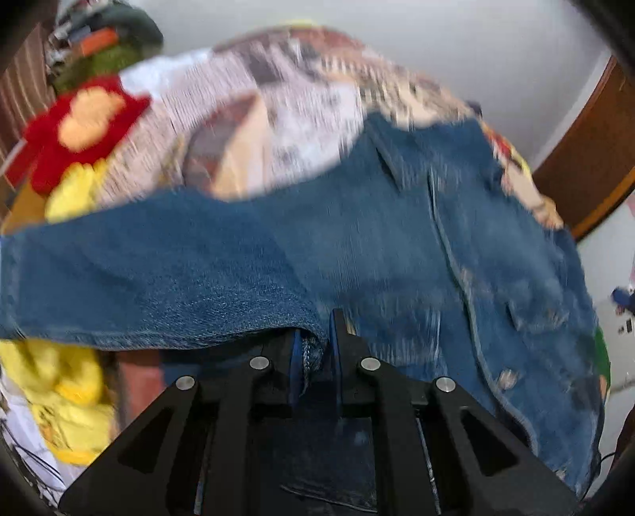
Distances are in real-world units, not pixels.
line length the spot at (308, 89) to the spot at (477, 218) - 12.4 inches
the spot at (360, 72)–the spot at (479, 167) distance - 13.0 inches
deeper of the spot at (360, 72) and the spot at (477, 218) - The spot at (360, 72)
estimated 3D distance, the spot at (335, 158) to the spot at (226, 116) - 6.2 inches
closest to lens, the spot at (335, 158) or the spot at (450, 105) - The spot at (335, 158)
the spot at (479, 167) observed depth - 9.4 inches
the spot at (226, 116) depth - 10.5 inches
